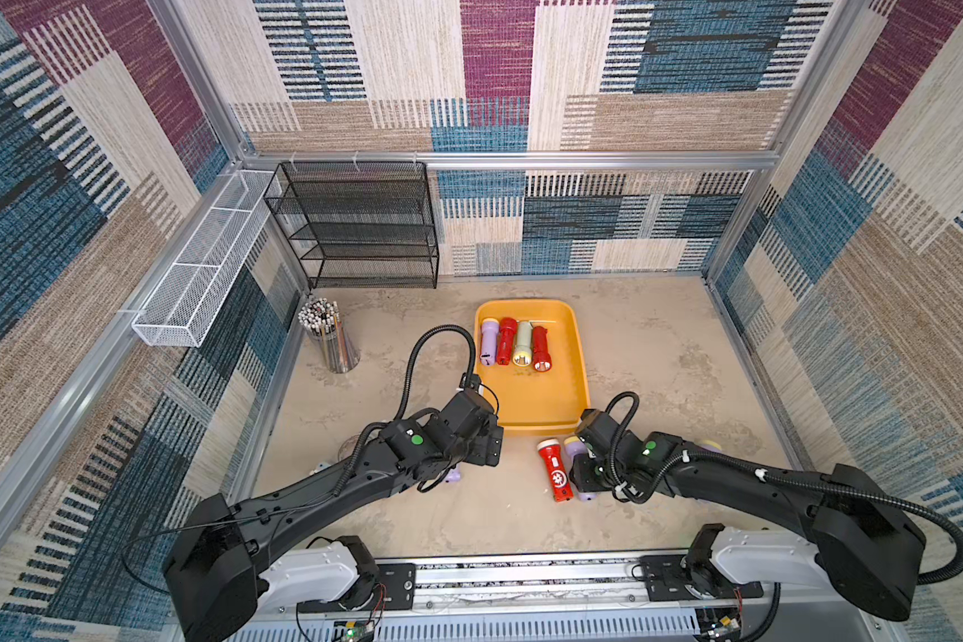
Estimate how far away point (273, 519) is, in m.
0.438
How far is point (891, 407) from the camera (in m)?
0.706
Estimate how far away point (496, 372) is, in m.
1.020
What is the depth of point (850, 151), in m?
0.770
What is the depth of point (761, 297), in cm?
104.3
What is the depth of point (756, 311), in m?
1.071
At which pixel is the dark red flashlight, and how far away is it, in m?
(508, 326), 1.067 m
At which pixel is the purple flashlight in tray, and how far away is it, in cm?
(490, 354), 101.6 cm
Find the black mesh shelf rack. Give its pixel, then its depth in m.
(352, 225), 1.114 m
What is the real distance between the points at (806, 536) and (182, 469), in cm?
96.6
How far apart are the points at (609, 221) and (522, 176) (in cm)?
27.7
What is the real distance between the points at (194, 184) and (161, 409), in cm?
42.5
